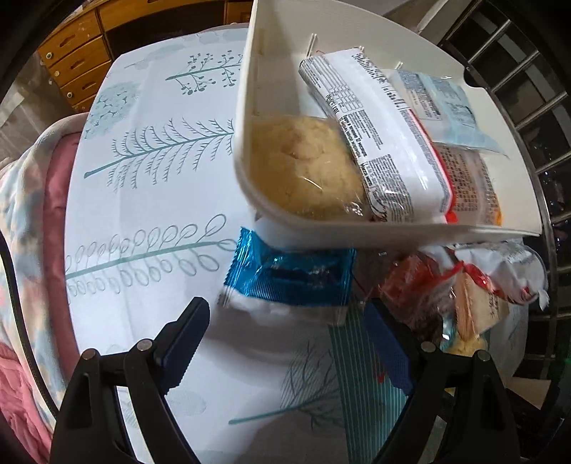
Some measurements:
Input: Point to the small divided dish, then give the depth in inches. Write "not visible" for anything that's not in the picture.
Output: not visible
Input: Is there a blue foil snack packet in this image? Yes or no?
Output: Yes
